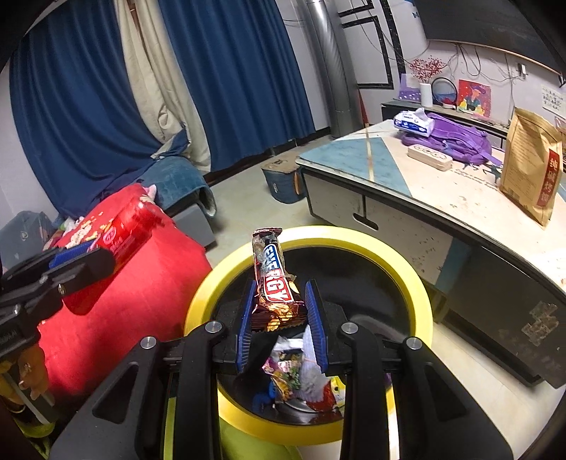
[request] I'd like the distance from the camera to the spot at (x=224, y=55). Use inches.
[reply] 54.1
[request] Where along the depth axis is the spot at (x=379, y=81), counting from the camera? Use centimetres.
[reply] 160.7
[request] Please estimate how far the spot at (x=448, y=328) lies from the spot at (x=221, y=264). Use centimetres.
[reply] 73.2
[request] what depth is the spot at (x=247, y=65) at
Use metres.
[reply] 1.518
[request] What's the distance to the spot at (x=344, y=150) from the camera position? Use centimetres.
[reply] 75.0
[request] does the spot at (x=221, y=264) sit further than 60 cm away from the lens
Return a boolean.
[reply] False
